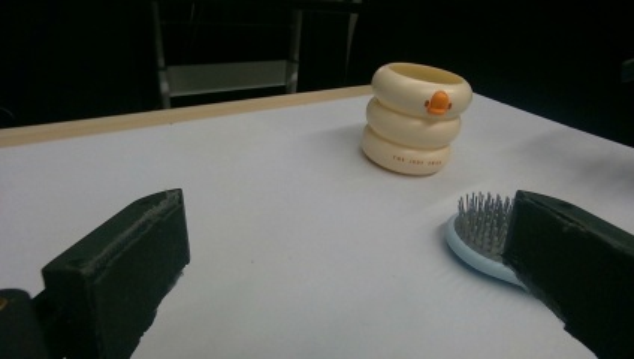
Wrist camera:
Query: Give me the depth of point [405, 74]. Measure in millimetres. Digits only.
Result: 372
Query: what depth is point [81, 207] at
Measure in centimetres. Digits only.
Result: 25
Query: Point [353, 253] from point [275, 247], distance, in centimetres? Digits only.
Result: 6
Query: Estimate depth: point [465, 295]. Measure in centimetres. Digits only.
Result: 22
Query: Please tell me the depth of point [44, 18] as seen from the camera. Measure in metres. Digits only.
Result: 1.01
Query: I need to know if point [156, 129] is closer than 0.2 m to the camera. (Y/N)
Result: N
